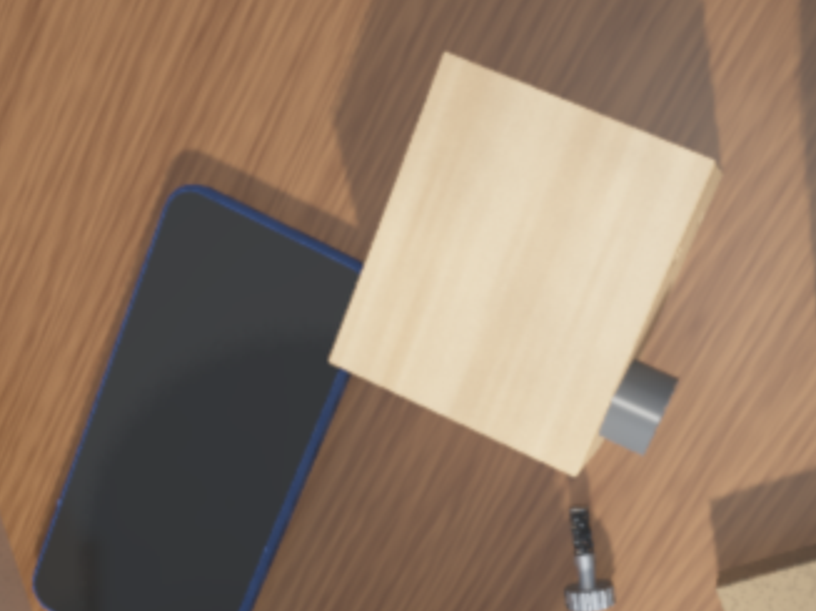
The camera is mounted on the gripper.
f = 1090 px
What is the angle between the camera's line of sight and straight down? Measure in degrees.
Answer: 19 deg.
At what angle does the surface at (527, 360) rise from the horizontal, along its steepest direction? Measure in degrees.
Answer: 0 deg.
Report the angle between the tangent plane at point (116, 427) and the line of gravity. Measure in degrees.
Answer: 90 deg.
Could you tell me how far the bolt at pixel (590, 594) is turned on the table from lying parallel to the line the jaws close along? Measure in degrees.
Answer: 82 deg.
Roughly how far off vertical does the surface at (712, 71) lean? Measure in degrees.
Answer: 90 deg.
